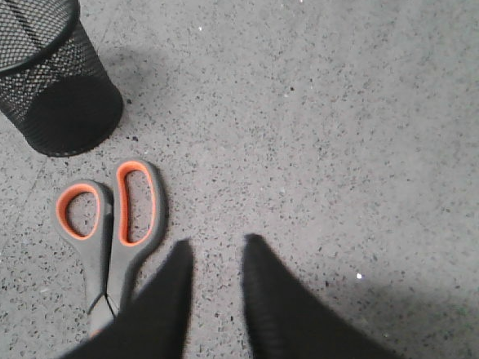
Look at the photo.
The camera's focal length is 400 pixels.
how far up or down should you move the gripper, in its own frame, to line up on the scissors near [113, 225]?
The gripper's vertical error to the scissors near [113, 225], expressed in its own frame, is 6.6 centimetres down.
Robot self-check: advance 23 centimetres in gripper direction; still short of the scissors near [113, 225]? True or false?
false
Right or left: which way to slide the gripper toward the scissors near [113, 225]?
Relative to the gripper, the scissors near [113, 225] are on the left.
